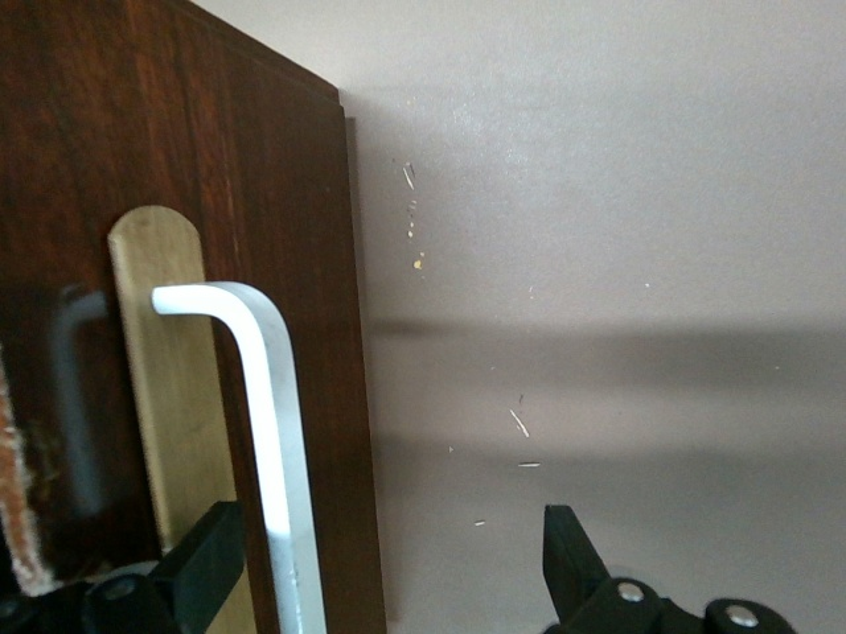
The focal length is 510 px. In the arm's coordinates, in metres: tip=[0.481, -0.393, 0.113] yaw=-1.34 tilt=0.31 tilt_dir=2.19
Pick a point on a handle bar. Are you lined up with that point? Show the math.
Handle bar: at (271, 435)
Spot straight below the gripper: (472, 392)
Error right in the image ≈ -0.018 m
Error up in the image ≈ 0.041 m, after correcting for the viewing angle (in raw pixels, the point is below the landing spot)
Image right, in the arm's axes = (cos(yaw), sin(yaw)) = (cos(-1.34), sin(-1.34)) = (0.229, -0.973)
Image up, in the arm's axes = (-sin(yaw), cos(yaw)) = (0.973, 0.229)
Move = error right × image right + error up × image up = -0.018 × (0.229, -0.973) + 0.041 × (0.973, 0.229) = (0.036, 0.027) m
Goal = tip + move = (0.481, -0.393) + (0.036, 0.027) = (0.517, -0.366) m
Length of the move = √(0.036² + 0.027²) = 0.045 m
Lined up (within 0.02 m)? 0.045 ≥ 0.02, so no
